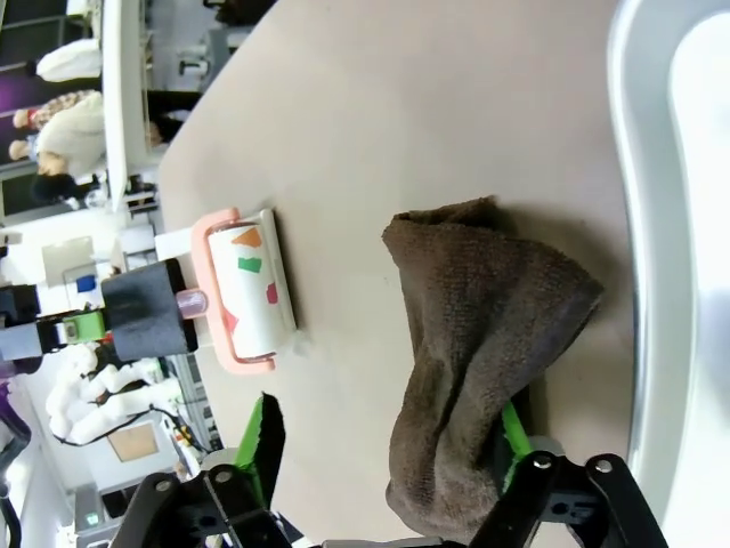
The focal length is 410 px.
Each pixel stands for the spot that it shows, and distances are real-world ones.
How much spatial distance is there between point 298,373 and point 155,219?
17.248 feet

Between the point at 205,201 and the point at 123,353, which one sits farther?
the point at 205,201

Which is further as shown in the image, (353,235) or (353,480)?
(353,480)

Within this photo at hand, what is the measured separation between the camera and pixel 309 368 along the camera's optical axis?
14.04 inches

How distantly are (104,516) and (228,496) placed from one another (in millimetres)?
5876

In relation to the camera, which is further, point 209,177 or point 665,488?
point 209,177

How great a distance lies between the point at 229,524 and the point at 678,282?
0.14 metres

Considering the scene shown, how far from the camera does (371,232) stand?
25.0 cm

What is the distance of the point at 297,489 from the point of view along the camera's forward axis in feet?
1.57

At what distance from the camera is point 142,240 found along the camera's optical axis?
15.652 feet

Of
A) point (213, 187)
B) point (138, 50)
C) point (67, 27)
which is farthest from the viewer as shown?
point (67, 27)

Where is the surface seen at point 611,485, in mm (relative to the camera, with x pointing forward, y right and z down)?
(80, 60, 49)

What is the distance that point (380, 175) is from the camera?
233mm

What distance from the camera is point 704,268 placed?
0.350 ft

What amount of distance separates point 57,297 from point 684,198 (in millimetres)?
5671

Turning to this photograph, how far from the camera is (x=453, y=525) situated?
0.15 meters

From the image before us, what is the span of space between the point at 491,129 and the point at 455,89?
0.03 metres

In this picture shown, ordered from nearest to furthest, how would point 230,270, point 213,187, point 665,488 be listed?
1. point 665,488
2. point 230,270
3. point 213,187

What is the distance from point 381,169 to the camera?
0.756 feet

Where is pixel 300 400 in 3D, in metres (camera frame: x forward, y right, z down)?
(0.390, -0.063, 0.114)

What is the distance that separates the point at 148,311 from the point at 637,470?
1.196 feet

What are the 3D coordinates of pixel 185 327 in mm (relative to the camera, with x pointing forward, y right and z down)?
(342, -158, 39)

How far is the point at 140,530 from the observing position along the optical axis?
0.227 ft
